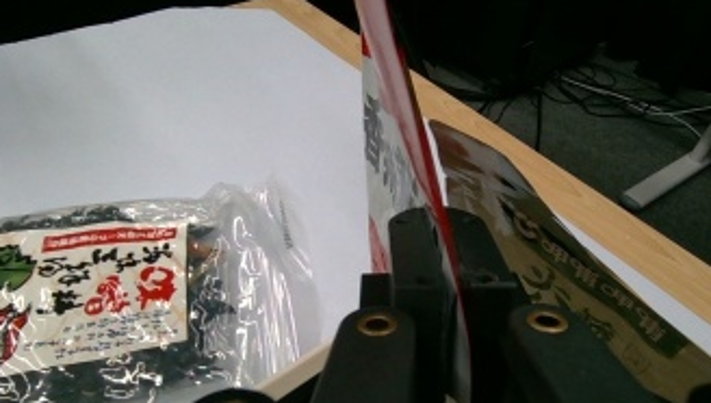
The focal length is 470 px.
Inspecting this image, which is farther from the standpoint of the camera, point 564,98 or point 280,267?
point 564,98

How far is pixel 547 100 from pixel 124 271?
69.01 inches

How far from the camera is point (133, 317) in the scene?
28.2 cm

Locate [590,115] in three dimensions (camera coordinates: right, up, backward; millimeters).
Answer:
(874, 319, -1692)

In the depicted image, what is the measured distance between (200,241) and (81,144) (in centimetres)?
18.7

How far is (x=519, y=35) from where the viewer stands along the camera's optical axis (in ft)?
5.06

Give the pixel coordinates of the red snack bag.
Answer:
(397, 159)

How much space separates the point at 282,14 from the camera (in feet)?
2.22

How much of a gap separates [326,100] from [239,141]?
0.341 feet

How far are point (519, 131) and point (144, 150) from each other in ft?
4.67

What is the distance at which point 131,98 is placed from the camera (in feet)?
1.59

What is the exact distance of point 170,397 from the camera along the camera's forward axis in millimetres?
260

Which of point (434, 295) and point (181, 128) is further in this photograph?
point (181, 128)

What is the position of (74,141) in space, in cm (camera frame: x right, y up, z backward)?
(-24.6, 5.2, -43.4)

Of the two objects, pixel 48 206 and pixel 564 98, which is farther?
pixel 564 98

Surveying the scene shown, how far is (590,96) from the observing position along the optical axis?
70.43 inches

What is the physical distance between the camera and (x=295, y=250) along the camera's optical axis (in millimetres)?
345

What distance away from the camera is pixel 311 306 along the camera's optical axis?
31.1 cm
